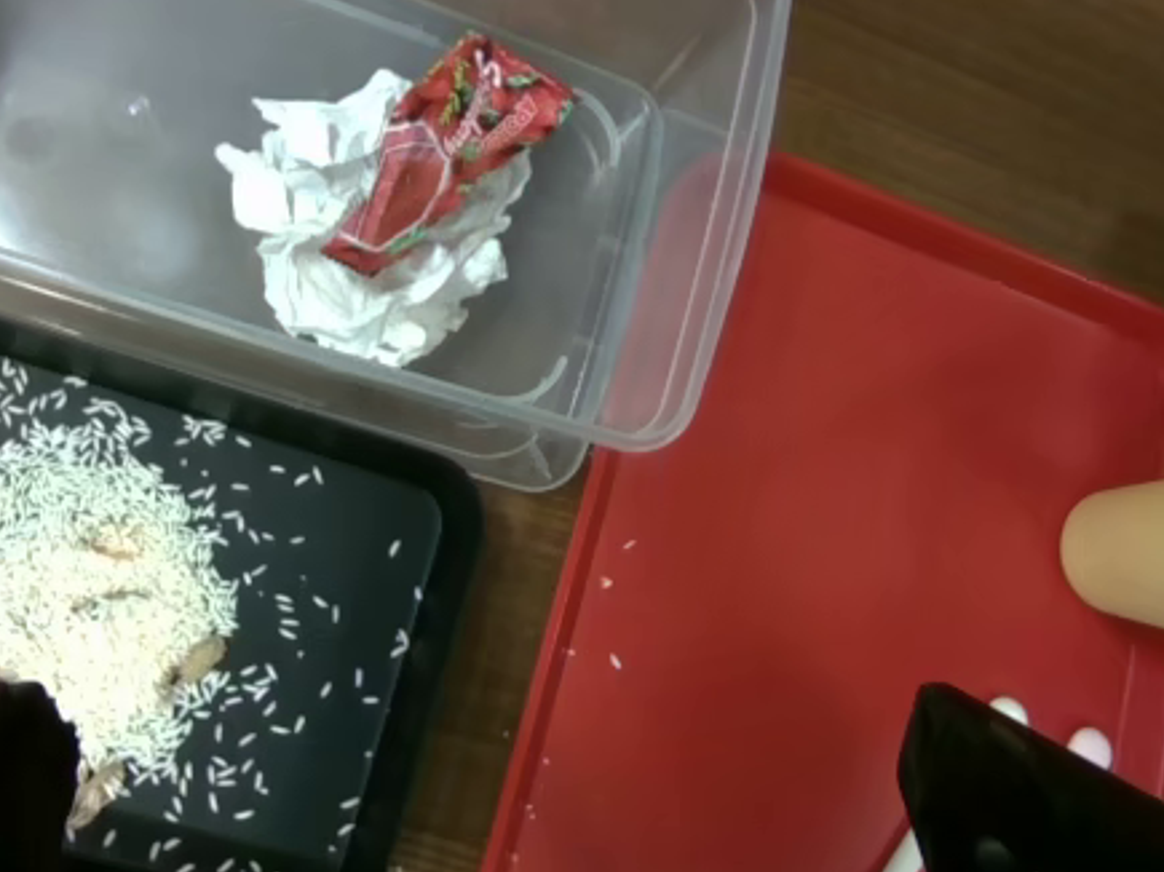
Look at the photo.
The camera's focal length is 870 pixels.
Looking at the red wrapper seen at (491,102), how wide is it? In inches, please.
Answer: 1.6 inches
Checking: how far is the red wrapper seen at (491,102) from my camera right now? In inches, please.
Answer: 13.9 inches
